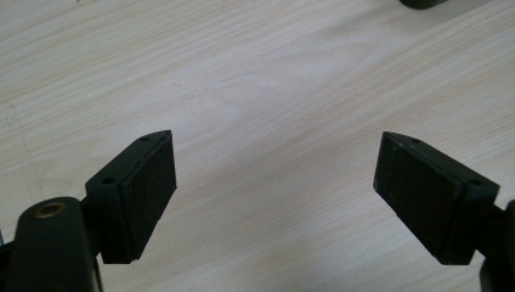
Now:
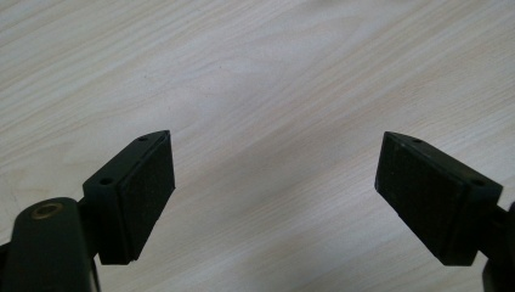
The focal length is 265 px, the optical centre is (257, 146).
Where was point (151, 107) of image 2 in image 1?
[177, 111]
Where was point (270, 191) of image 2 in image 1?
[282, 196]
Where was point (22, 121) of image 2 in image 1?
[57, 116]
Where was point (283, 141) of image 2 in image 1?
[297, 150]
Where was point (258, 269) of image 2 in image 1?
[266, 271]
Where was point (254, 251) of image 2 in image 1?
[264, 253]
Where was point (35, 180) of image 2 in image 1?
[62, 171]
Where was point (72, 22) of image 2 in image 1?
[113, 32]
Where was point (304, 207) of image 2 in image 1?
[314, 213]
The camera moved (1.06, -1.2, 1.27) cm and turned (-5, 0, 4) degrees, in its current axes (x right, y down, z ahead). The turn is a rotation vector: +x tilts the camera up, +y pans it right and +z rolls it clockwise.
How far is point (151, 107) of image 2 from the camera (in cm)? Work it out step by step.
Same point in image 1: (177, 111)
Lens distortion: small
With the camera's turn undone = (177, 111) rotated by (5, 0, -4) degrees = (173, 93)
Parallax in x = 173 − 151 = 22 px
Pixels from centre = 173 − 257 = -84 px
Depth = (focal length × move right − pixels from centre × move ahead) / parallax = (265 × 1.06 − (-84) × 1.27) / 22 = (280.9 − (-106.68)) / 22 = 387.58 / 22 = 17.6 cm
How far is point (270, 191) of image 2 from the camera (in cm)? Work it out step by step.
Same point in image 1: (282, 196)
Lens distortion: small
With the camera's turn undone = (282, 196) rotated by (5, 0, -4) degrees = (284, 171)
Parallax in y = 171 − 191 = -20 px
Pixels from centre = 171 − 146 = 25 px
Depth = (focal length × move down − pixels from centre × move ahead) / parallax = (265 × (-1.2) − 25 × 1.27) / (-20) = (-318 − 31.75) / (-20) = -349.75 / (-20) = 17.5 cm
